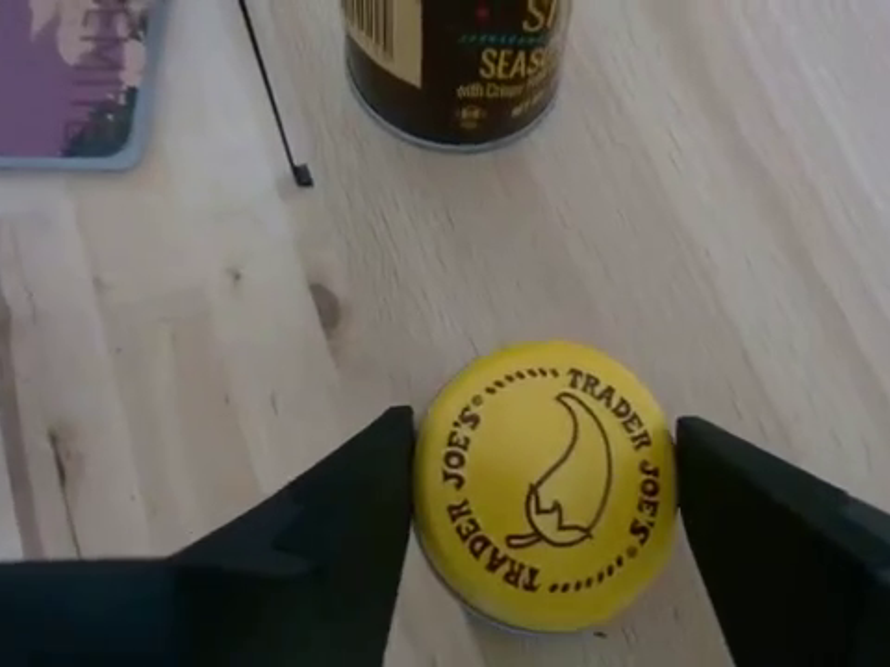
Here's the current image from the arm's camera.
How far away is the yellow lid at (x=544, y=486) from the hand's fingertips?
Around 0.009 m.
